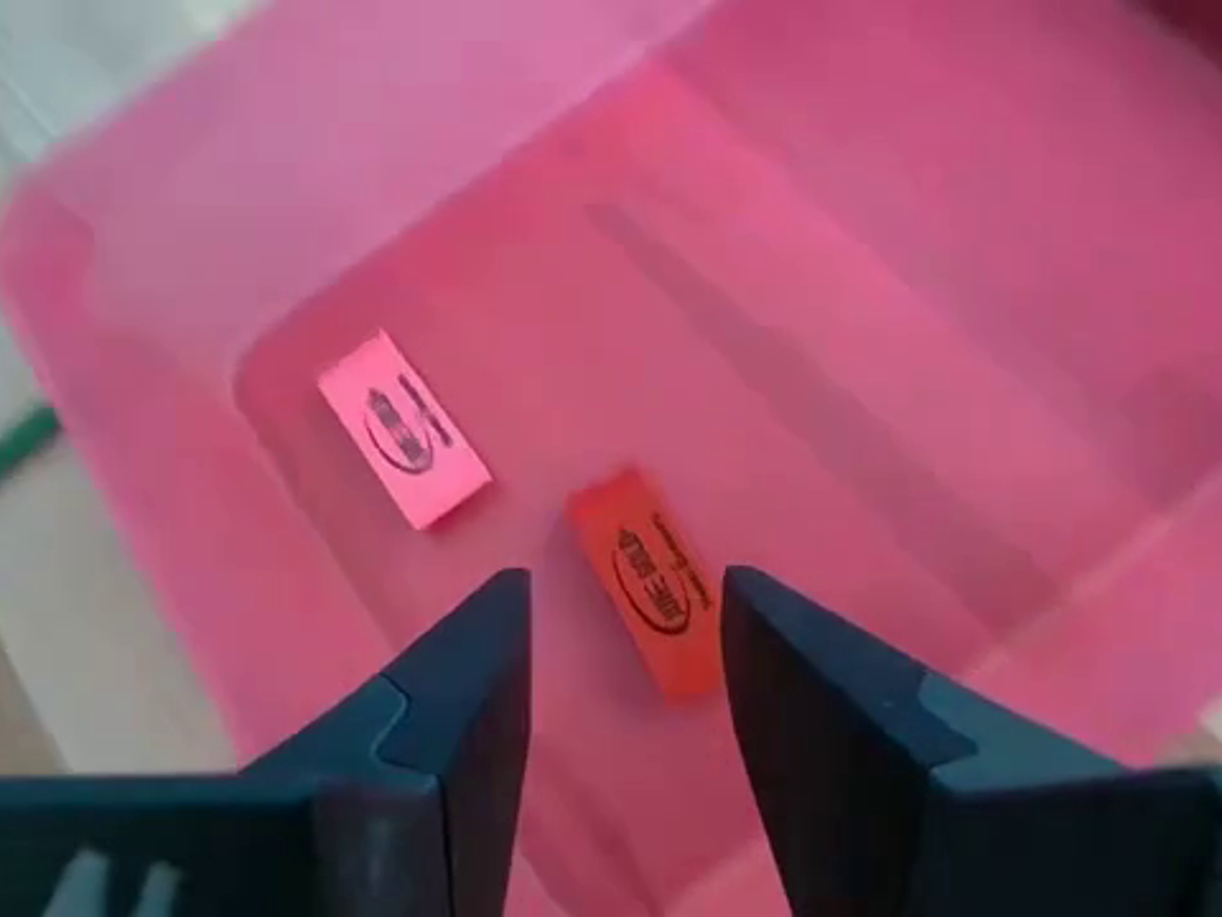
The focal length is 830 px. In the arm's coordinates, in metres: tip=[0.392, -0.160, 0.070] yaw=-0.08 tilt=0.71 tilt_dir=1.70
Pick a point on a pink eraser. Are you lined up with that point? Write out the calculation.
Pink eraser: pixel (406, 431)
Going straight down, the gripper lands at: (664, 657)
Error right in the picture ~ -0.058 m
Error up in the picture ~ 0.052 m
Picture right, in the arm's axes = (cos(yaw), sin(yaw)) = (cos(-0.08), sin(-0.08)) = (0.997, -0.080)
Picture up, in the arm's axes = (-sin(yaw), cos(yaw)) = (0.080, 0.997)
Move = error right * picture right + error up * picture up = -0.058 * (0.997, -0.080) + 0.052 * (0.080, 0.997) = (-0.054, 0.056) m
New position = tip + move = (0.392, -0.160) + (-0.054, 0.056) = (0.338, -0.104) m
Distance to move = sqrt((-0.054)**2 + 0.056**2) = 0.078 m
Lined up (within 0.02 m)? 0.078 >= 0.02, so no
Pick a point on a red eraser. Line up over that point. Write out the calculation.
Red eraser: pixel (647, 584)
Going straight down, the gripper lands at: (664, 657)
Error right in the picture ~ -0.003 m
Error up in the picture ~ 0.015 m
Picture right, in the arm's axes = (cos(yaw), sin(yaw)) = (cos(-0.08), sin(-0.08)) = (0.997, -0.080)
Picture up, in the arm's axes = (-sin(yaw), cos(yaw)) = (0.080, 0.997)
Move = error right * picture right + error up * picture up = -0.003 * (0.997, -0.080) + 0.015 * (0.080, 0.997) = (-0.002, 0.015) m
New position = tip + move = (0.392, -0.160) + (-0.002, 0.015) = (0.390, -0.145) m
Distance to move = sqrt((-0.002)**2 + 0.015**2) = 0.015 m
Lined up already (within 0.02 m)? 0.015 < 0.02, so yes
